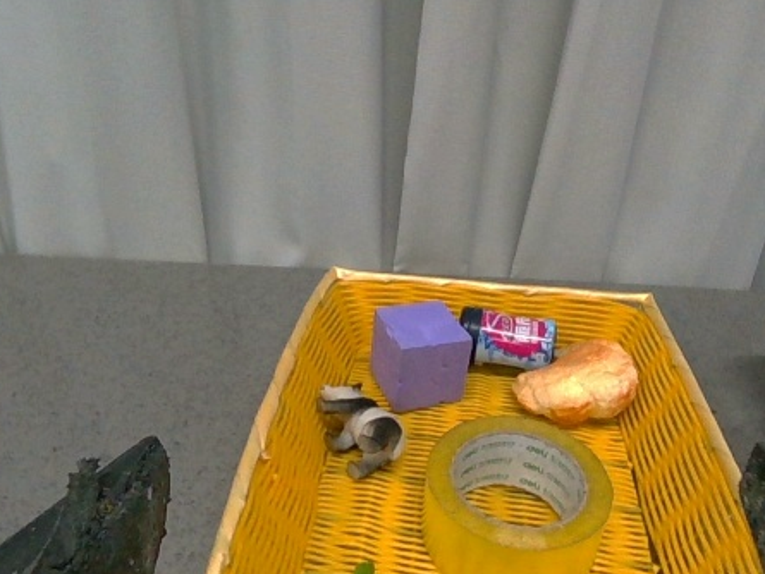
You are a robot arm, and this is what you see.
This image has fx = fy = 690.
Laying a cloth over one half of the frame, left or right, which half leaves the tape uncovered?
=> Left.
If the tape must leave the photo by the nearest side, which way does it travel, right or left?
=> Right.
